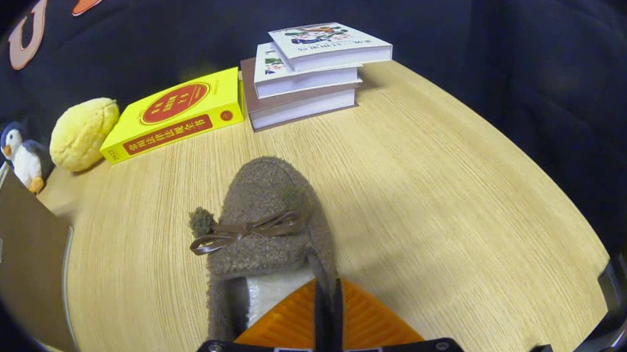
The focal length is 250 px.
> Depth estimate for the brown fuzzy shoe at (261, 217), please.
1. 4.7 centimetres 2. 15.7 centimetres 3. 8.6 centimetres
2
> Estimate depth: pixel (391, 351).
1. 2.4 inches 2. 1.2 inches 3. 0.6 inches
1
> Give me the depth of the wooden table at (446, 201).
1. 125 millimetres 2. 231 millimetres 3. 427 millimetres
2
